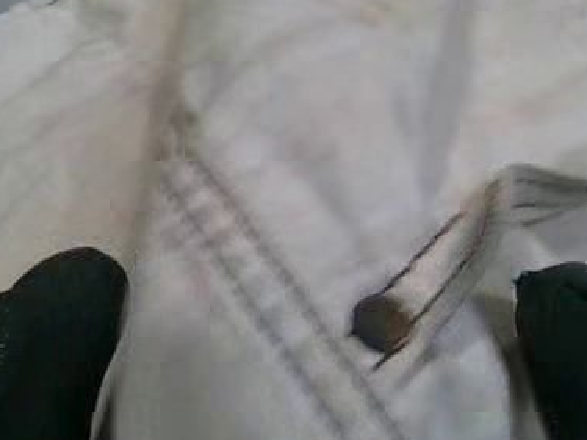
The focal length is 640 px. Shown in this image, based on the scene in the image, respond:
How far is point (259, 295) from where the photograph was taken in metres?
0.088

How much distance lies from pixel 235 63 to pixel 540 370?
7.2 cm

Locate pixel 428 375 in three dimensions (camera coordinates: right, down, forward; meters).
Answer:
(0.018, 0.021, 0.087)

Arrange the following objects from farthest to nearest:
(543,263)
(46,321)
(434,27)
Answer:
(434,27), (543,263), (46,321)

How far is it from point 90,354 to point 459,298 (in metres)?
0.052

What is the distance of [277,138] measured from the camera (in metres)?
0.104

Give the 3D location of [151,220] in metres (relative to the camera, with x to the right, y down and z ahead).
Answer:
(-0.022, 0.000, 0.096)

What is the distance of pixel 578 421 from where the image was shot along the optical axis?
0.261ft

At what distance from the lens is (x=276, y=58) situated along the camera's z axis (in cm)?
11.7

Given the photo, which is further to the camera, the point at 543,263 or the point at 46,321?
the point at 543,263

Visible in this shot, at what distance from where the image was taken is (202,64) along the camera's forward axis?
0.386 feet

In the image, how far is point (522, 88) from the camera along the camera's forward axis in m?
0.134

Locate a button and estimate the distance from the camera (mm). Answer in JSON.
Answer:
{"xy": [381, 320], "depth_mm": 89}

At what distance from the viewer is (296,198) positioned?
0.320 ft

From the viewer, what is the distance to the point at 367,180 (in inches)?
4.02

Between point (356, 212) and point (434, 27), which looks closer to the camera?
point (356, 212)

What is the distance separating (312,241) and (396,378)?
23 millimetres
